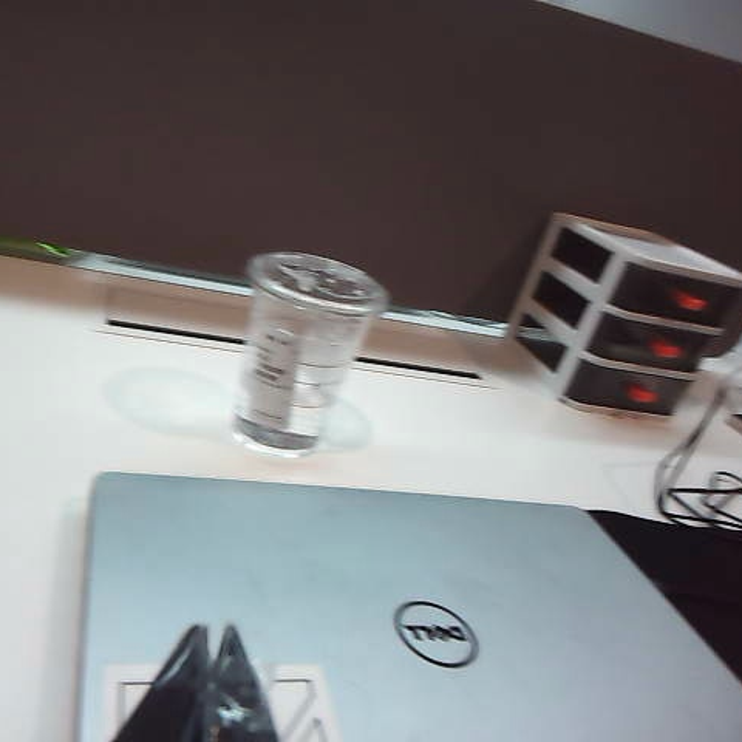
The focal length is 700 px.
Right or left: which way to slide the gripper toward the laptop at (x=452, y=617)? Right.
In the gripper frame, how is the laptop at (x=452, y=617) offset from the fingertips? Right by 3.6 inches; down by 7.6 inches; forward by 7.1 inches.
